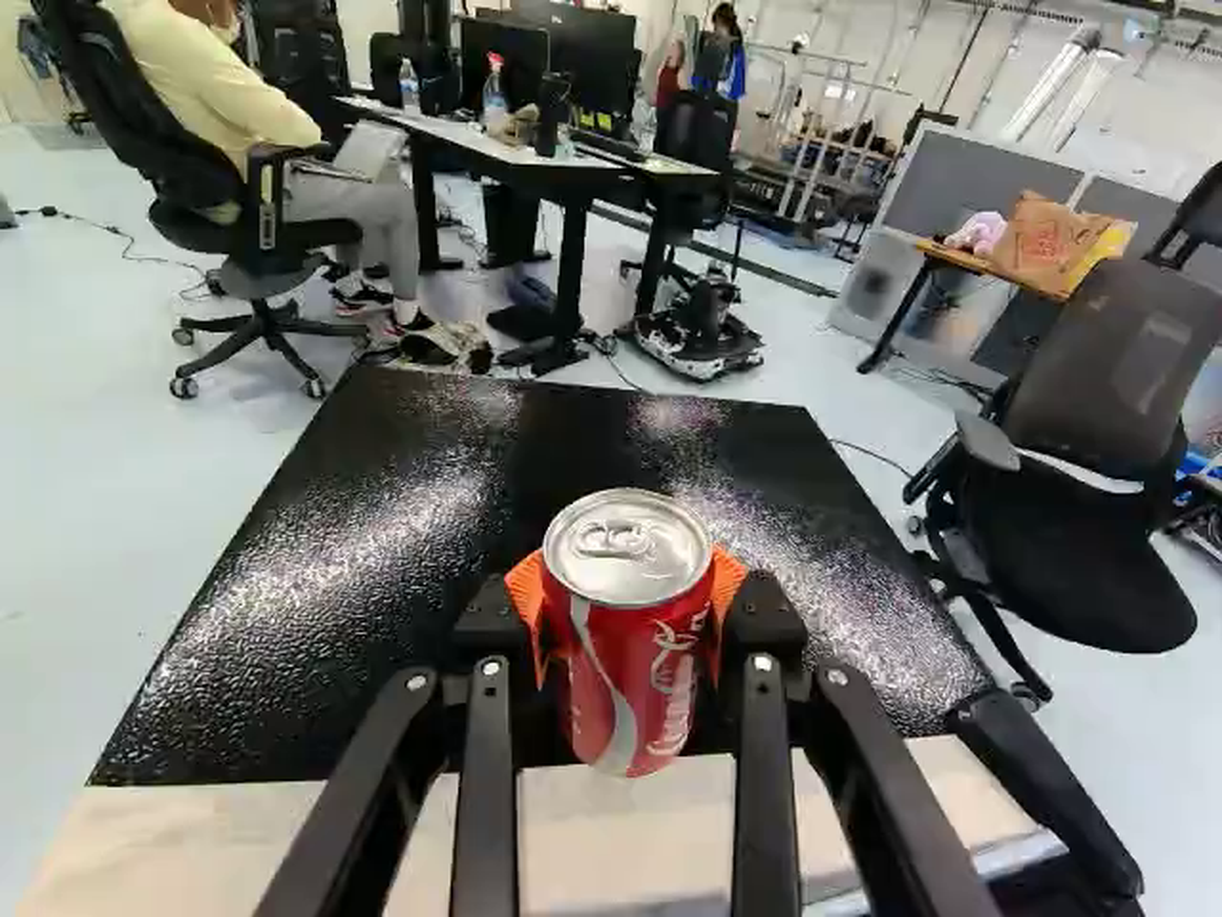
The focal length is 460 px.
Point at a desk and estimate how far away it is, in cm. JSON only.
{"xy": [487, 155], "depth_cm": 141.5}
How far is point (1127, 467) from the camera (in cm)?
106.9
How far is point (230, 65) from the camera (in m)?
0.991
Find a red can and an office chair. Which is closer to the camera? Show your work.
Red can: pixel (631, 679), depth ≈ 14.2 cm
Office chair: pixel (1127, 400), depth ≈ 101.7 cm
Depths: 14.2 < 101.7
Closer: red can
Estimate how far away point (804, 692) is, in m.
0.121
